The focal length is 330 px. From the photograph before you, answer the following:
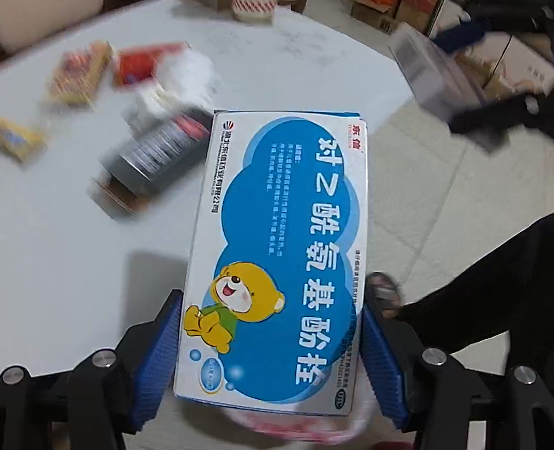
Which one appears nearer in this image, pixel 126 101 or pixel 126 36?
pixel 126 101

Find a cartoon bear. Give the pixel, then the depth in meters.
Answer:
[250,294], 0.104 meters

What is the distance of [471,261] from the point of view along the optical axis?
0.909 metres

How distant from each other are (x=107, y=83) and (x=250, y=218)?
329 millimetres

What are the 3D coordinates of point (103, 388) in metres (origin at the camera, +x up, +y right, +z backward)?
(-0.039, -0.040, -0.062)

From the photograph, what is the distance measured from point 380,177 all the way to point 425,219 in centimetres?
20.0

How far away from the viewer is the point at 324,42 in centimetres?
44.0

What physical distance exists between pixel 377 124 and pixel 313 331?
1.009ft

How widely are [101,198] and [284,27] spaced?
396mm

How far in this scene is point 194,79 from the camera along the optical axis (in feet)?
0.957

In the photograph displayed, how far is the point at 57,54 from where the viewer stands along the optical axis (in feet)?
1.183

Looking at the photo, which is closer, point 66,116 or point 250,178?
point 250,178

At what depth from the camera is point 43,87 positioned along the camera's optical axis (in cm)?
31.4

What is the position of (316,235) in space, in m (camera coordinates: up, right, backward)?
(-0.003, 0.013, -0.109)

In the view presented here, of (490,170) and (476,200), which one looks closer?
(476,200)

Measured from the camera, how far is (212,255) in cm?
10.8

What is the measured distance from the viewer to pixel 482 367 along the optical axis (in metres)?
0.717

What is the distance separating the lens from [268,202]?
112 mm
